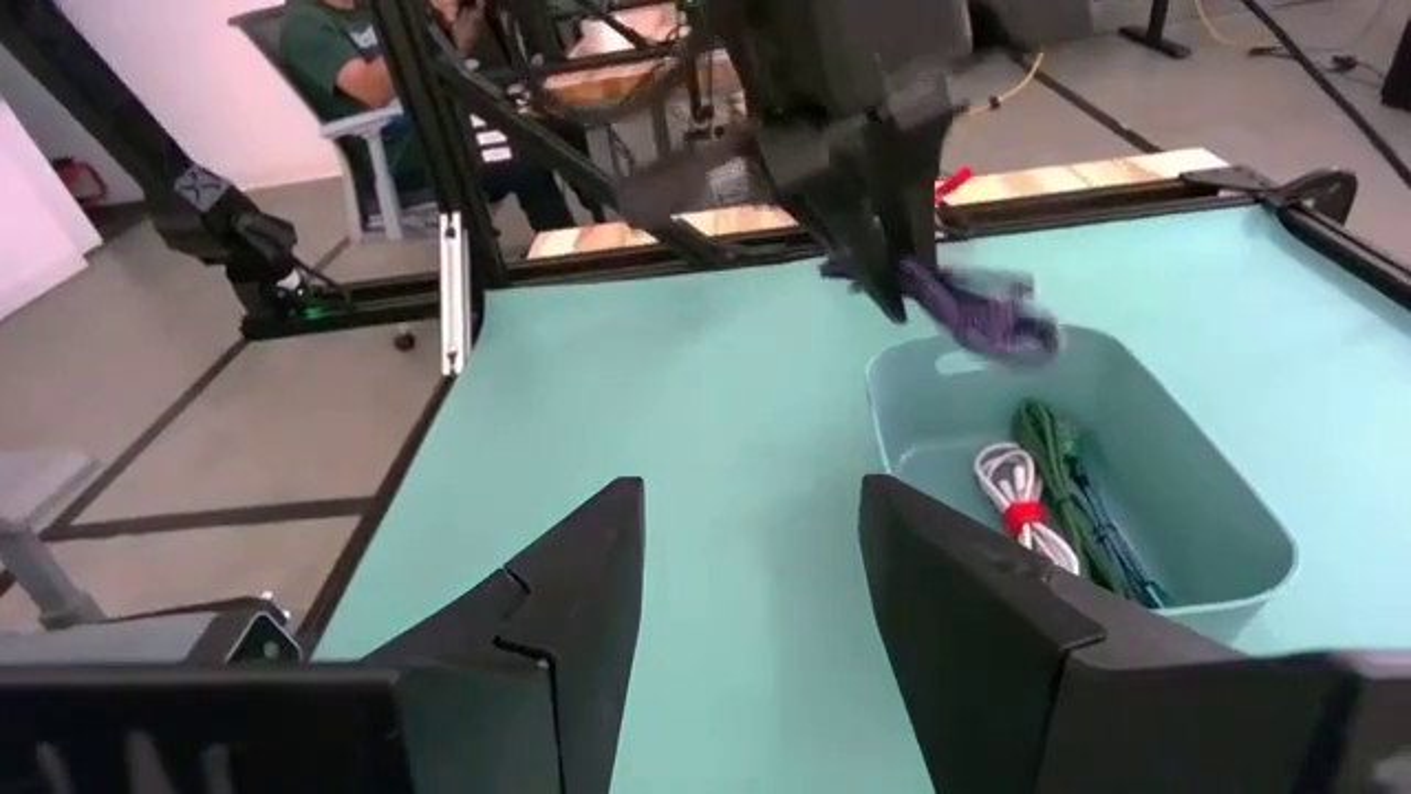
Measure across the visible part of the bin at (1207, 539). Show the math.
Physical size ≈ 20.4 cm
Edges: (889, 350), (1294, 555)
Apparent size = sqrt((1294 - 889)^2 + (555 - 350)^2) = 454 px
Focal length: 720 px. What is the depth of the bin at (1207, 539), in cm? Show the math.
Depth = focal length * physical size / apparent size = 720 * 20.4 / 454 = 32.4 cm
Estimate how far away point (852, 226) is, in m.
0.263
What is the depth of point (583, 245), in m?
0.775
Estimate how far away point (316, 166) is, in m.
3.584
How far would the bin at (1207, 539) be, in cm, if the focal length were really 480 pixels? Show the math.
Depth = focal length * physical size / apparent size = 480 * 20.4 / 454 = 21.6 cm
